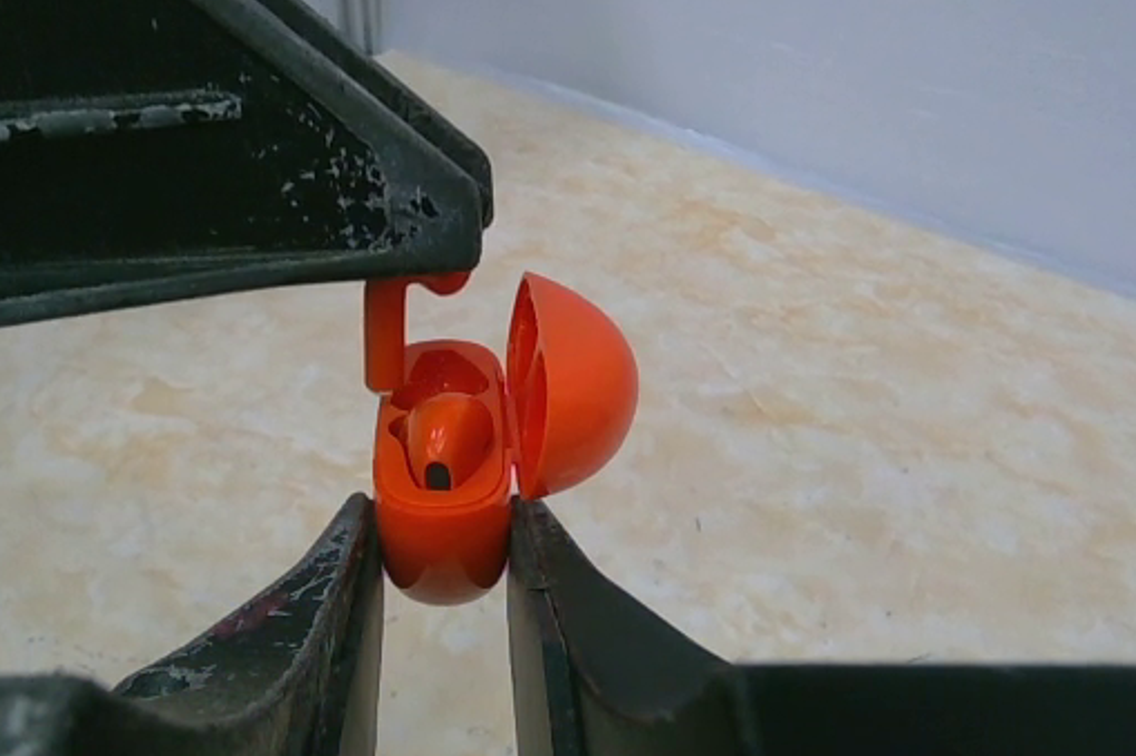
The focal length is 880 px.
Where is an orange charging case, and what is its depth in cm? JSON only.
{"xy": [467, 422], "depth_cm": 12.8}
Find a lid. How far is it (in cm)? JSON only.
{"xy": [572, 371], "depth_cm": 12.1}
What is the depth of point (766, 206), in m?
0.622
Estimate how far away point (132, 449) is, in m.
0.426
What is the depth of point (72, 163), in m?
0.112
